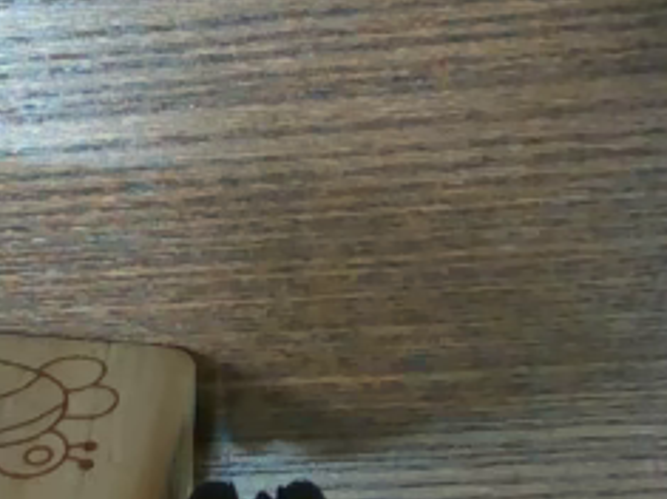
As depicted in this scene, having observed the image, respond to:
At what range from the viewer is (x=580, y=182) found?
92 mm

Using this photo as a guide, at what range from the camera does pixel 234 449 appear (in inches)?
4.25

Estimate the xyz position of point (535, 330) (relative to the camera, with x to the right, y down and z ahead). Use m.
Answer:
(0.021, 0.008, 0.100)

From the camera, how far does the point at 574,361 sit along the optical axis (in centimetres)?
10.1

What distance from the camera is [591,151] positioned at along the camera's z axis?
0.298ft

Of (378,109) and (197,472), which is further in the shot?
(197,472)

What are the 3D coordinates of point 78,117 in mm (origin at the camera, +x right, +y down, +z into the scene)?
(-26, -13, 90)

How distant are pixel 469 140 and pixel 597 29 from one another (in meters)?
0.015

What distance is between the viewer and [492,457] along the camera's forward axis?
10.7 centimetres

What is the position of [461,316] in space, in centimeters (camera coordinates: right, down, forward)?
(1.3, 0.7, 9.9)

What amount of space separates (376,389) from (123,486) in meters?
0.032

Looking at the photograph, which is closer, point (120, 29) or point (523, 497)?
point (120, 29)

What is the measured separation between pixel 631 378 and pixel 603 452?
0.033 feet

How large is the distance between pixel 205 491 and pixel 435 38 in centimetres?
4.8

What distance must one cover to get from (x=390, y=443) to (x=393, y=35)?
0.154 feet

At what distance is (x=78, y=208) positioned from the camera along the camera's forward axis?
9.5cm

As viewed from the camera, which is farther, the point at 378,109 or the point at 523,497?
the point at 523,497

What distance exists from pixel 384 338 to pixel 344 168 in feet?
0.066

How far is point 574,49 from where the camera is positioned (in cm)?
8.6

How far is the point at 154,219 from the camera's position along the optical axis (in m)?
0.095

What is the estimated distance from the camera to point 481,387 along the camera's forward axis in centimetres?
10.3
